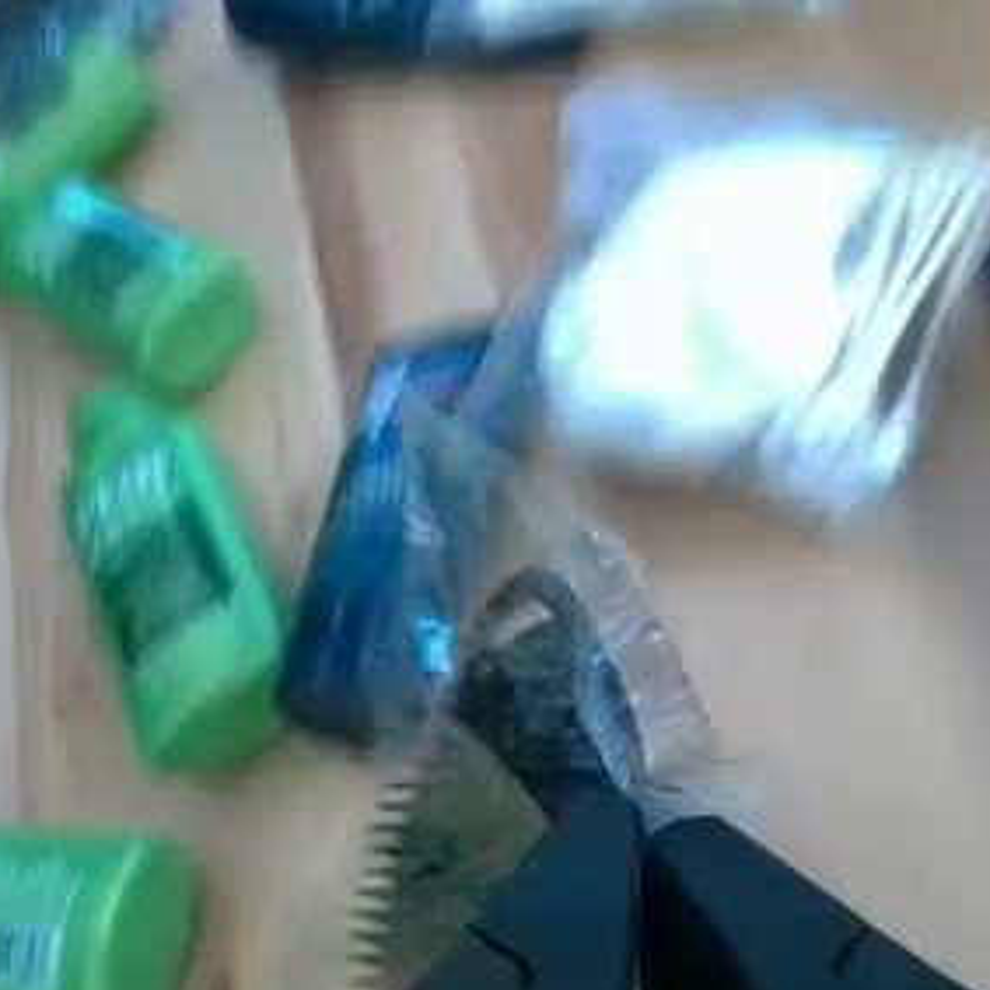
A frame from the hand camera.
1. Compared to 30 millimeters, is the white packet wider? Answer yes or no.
Yes
